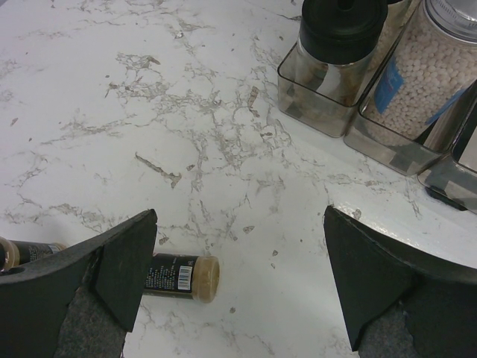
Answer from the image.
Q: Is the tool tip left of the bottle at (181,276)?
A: no
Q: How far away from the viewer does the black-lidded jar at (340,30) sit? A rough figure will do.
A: 207 millimeters
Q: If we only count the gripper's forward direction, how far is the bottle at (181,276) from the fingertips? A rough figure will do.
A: 12 millimeters
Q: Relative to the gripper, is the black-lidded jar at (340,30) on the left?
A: no
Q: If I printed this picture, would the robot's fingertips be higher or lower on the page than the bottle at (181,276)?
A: higher
